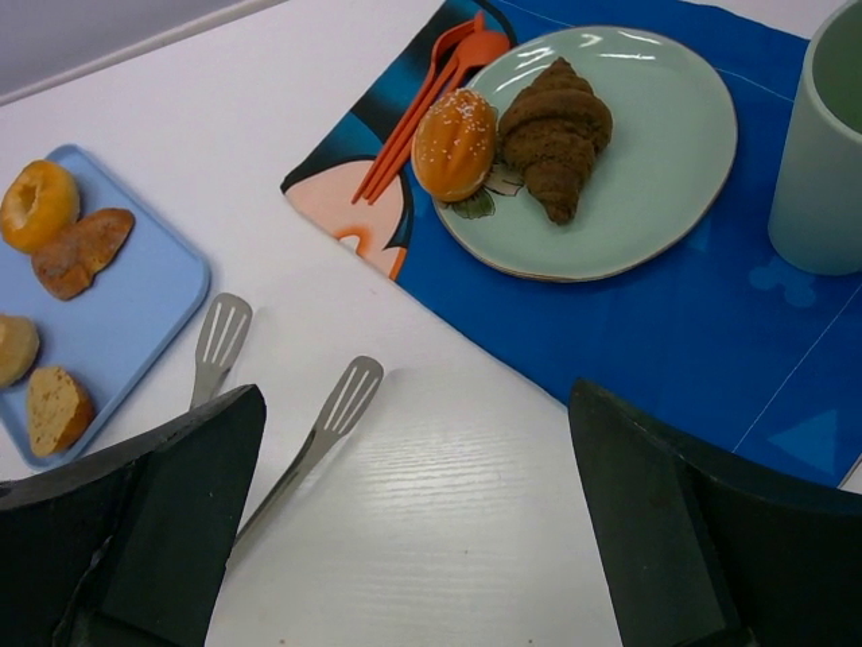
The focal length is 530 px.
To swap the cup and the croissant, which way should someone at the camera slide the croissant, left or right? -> right
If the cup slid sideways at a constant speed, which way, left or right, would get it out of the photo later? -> left
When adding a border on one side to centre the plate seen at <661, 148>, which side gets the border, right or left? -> right
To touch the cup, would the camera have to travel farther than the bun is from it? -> no
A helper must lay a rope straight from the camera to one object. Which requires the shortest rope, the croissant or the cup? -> the cup
